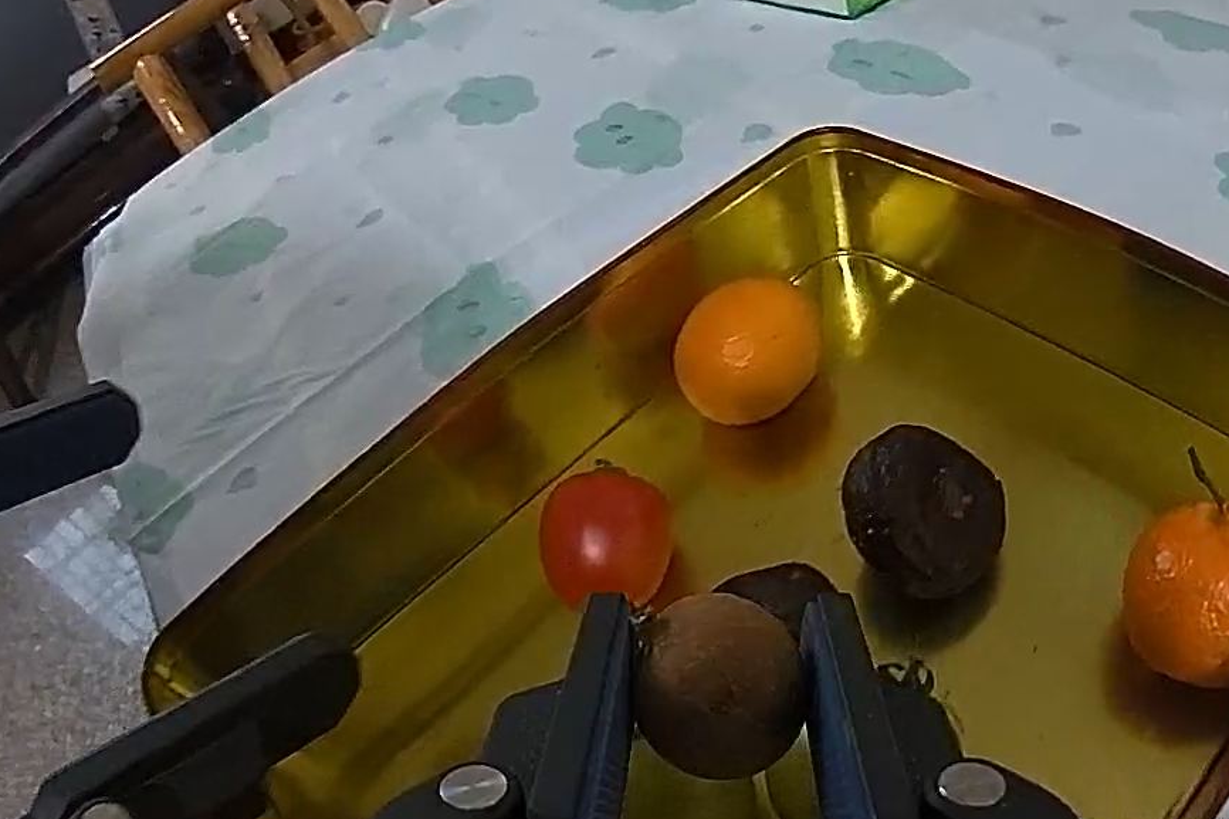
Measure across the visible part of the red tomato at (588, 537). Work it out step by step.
Physical size ≈ 3.0 cm
Endpoints: (539, 537), (671, 537)
Size in pixels = 671 - 539 = 132 px
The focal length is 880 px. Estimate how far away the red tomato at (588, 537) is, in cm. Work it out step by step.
Distance from the camera = focal length * physical size / size in pixels = 880 * 3.0 / 132 = 20.0 cm
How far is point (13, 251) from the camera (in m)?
1.590
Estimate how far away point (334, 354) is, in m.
0.298
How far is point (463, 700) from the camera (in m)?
0.194
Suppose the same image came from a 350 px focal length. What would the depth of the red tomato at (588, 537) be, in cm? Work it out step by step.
Distance from the camera = focal length * physical size / size in pixels = 350 * 3.0 / 132 = 8.0 cm
